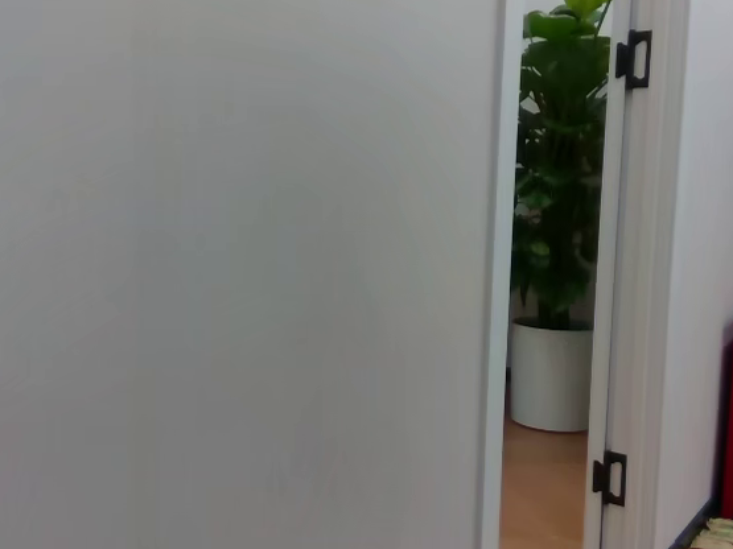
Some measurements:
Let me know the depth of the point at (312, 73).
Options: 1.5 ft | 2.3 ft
2.3 ft
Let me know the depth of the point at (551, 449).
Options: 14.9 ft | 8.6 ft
8.6 ft
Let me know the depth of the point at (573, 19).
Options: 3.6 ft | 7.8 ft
7.8 ft
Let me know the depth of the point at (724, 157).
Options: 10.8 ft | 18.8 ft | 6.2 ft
6.2 ft
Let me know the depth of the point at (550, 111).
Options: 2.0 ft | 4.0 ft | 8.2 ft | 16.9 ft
8.2 ft
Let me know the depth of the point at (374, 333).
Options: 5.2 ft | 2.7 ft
2.7 ft
